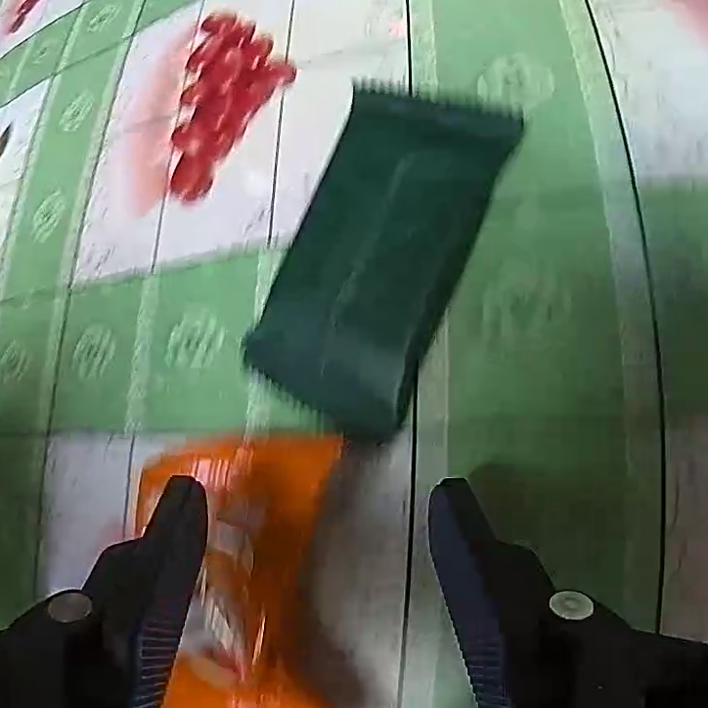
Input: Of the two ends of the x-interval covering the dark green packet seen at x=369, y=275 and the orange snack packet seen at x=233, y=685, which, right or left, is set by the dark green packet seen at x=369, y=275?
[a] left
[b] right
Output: b
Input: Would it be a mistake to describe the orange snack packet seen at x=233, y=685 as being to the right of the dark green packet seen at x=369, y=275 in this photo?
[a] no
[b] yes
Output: b
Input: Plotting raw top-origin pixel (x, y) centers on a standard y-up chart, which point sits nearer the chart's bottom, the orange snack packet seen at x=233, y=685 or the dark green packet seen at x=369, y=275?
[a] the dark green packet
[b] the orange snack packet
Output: a
